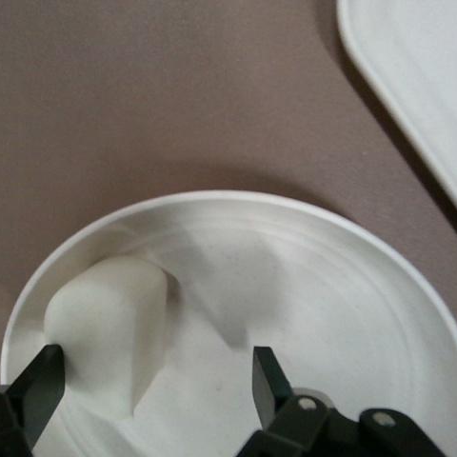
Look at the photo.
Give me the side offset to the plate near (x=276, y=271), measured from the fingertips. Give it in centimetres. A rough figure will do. right: 5 cm
